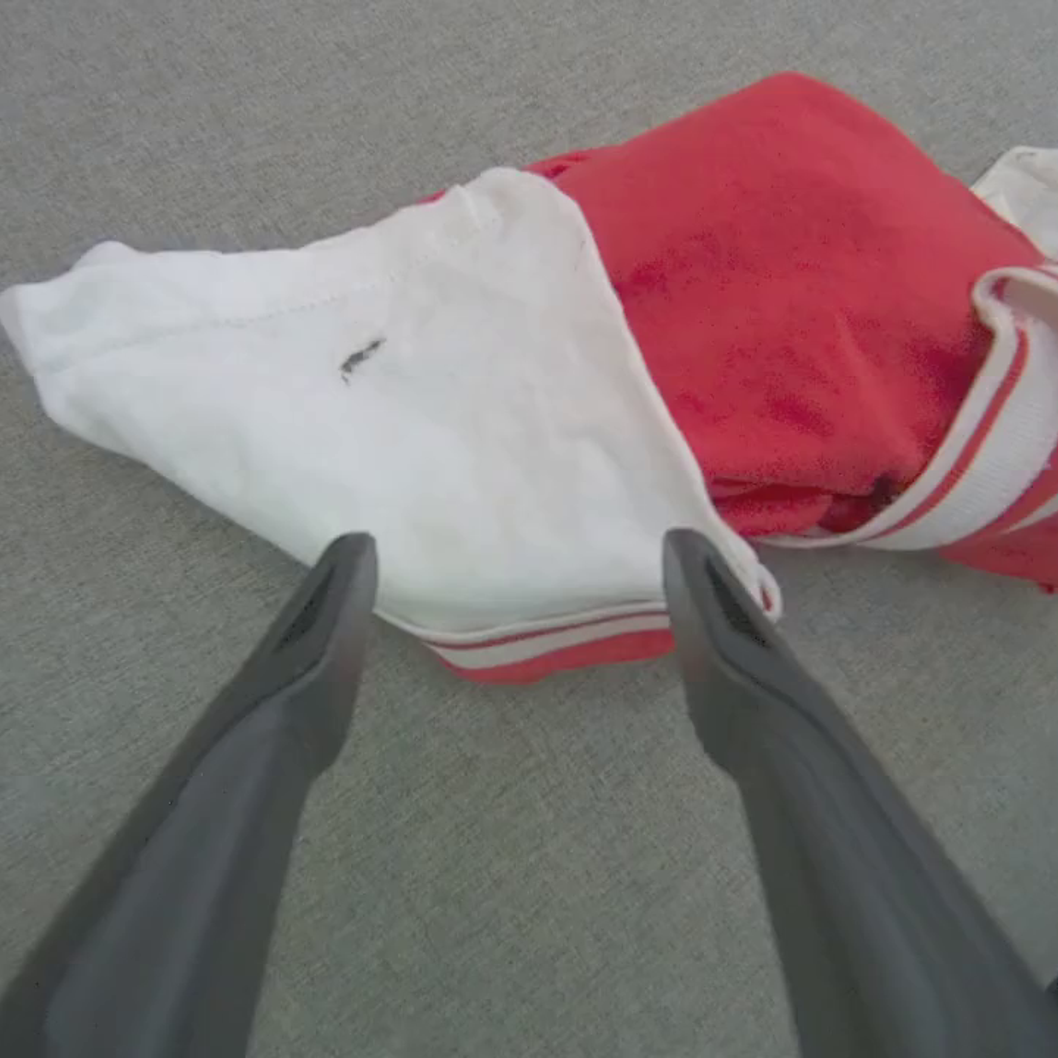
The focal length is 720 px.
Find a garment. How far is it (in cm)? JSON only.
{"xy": [939, 391], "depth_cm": 13.5}
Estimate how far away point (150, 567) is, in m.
0.16
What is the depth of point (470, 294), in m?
0.16
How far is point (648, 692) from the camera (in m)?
0.17
